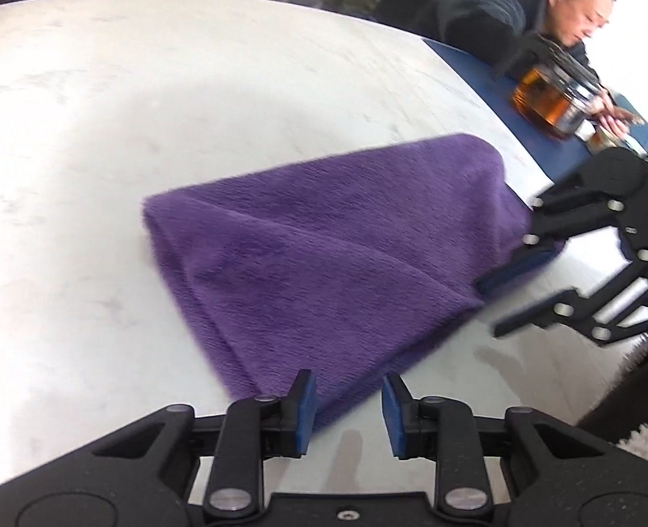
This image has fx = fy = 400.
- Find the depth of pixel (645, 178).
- Depth: 18.9cm.
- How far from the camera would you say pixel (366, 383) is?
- Approximately 19.7cm.
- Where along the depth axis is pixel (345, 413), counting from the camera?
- The camera is 18.8cm from pixel (345, 413).
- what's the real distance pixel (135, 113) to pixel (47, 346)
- ~19.0cm
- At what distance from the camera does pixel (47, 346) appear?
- Around 15.4cm.
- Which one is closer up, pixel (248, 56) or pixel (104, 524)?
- pixel (104, 524)
